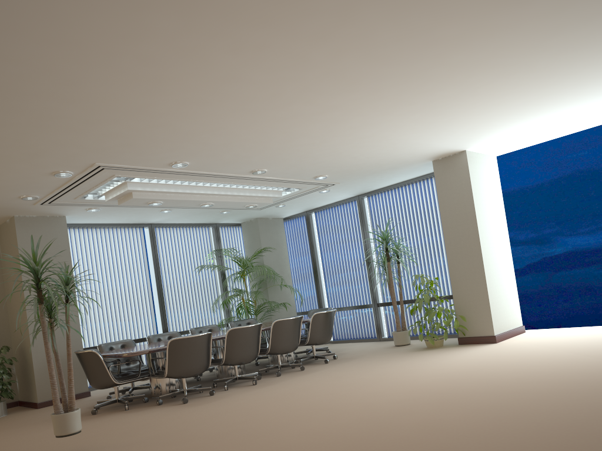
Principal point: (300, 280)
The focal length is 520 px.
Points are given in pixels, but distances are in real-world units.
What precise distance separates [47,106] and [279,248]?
7871 millimetres

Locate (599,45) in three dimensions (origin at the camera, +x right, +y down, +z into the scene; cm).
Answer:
(275, -216, 477)

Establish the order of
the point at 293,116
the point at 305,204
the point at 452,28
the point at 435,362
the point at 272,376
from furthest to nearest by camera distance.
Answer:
1. the point at 305,204
2. the point at 272,376
3. the point at 435,362
4. the point at 293,116
5. the point at 452,28

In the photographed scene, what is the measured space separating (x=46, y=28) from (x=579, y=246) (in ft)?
108

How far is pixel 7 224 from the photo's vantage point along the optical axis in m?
8.39

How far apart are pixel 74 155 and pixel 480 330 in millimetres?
6250

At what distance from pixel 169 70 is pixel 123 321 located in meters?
6.84

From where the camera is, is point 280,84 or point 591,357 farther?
point 591,357

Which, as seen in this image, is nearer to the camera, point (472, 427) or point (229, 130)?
point (472, 427)

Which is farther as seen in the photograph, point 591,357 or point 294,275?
point 294,275

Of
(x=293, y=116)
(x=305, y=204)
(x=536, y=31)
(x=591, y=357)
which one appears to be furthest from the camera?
(x=305, y=204)

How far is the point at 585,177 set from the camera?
100ft

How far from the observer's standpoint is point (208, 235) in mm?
11662

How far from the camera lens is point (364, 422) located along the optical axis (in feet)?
14.6

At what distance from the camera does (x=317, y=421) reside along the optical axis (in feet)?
15.4

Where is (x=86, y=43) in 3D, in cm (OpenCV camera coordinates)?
(-144, -160, 349)

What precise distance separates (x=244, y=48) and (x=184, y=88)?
79 cm

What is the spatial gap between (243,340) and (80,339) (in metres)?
3.18

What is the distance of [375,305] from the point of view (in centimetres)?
1061

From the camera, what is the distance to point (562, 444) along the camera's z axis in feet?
10.6

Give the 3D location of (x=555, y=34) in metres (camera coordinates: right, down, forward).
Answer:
(2.16, -2.09, 4.40)

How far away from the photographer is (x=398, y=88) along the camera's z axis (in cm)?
511

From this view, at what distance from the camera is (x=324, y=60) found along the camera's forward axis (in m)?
4.26
